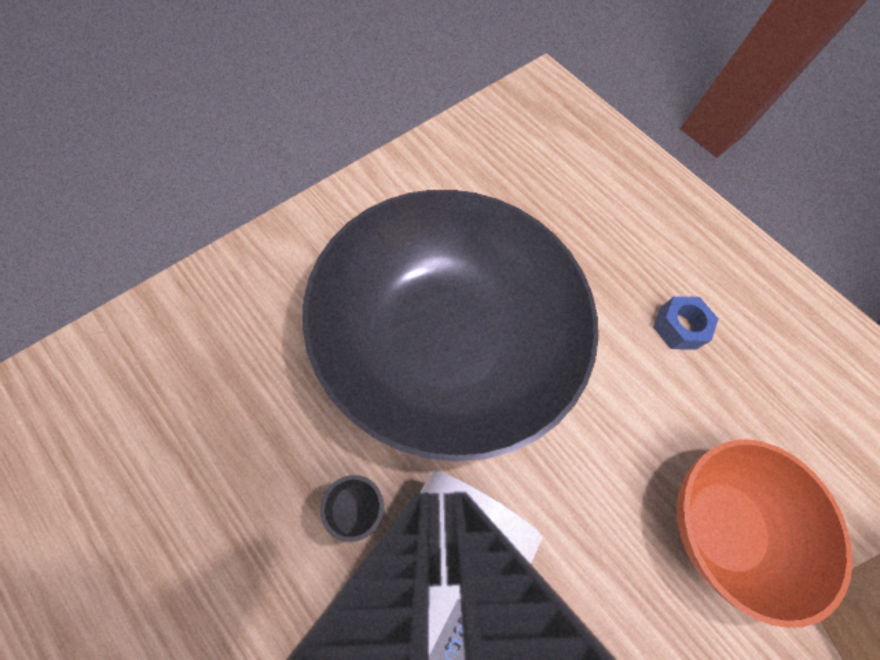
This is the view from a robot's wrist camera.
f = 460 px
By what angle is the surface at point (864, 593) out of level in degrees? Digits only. 90
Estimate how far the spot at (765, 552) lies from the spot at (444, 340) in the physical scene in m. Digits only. 0.221
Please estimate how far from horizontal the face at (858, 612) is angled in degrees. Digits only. 90
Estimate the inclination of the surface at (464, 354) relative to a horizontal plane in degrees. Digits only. 0
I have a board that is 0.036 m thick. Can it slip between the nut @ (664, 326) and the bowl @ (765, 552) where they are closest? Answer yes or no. Yes.
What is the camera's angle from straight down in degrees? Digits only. 23
